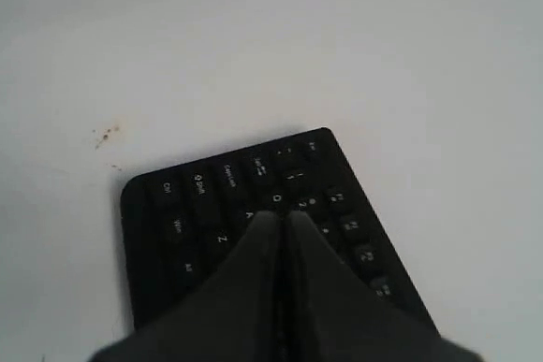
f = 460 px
<question>How far in the gripper's pointing direction does the keyboard @ (x=185, y=212) lie beyond the fingertips? [mm] Answer in JSON.</question>
<answer>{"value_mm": 132}</answer>
<question>The gripper needs to line up with the keyboard @ (x=185, y=212); what side-to-side move does that take? [mm] Answer in JSON. Use signs: + is right.</question>
<answer>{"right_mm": -51}</answer>
